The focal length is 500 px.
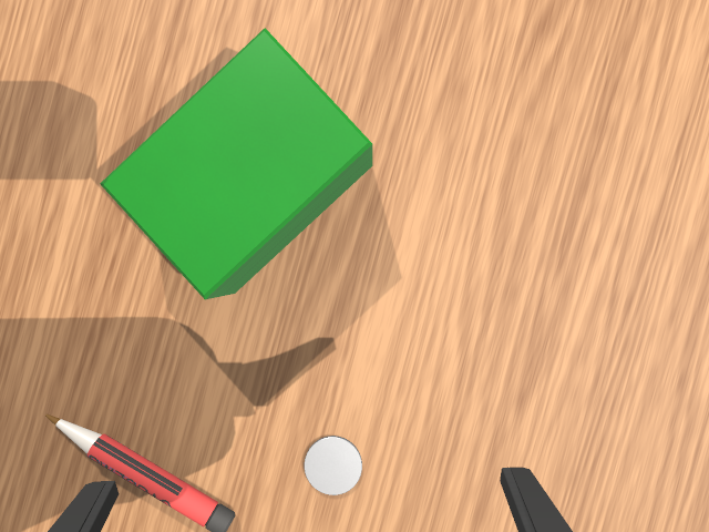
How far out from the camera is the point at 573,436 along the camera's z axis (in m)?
0.20

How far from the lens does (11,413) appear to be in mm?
212

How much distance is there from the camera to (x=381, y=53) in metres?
0.21

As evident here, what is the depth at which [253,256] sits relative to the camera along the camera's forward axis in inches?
6.75

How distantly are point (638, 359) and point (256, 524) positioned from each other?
173mm

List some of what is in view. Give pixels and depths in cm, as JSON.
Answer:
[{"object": "coin", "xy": [332, 466], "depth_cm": 20.5}, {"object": "block", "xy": [240, 169], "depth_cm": 16.8}, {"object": "pen", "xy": [149, 477], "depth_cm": 20.0}]

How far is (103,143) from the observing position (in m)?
0.21

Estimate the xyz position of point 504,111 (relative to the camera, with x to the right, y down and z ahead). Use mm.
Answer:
(62, -64, 204)

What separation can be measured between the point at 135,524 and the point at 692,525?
0.23m

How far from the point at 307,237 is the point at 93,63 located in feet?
0.39

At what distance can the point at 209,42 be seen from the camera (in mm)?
209

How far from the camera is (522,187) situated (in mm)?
204

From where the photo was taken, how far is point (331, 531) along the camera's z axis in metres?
0.21

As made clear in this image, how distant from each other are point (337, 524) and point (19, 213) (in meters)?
0.19

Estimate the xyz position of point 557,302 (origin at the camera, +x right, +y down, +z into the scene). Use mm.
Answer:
(84, 15, 204)
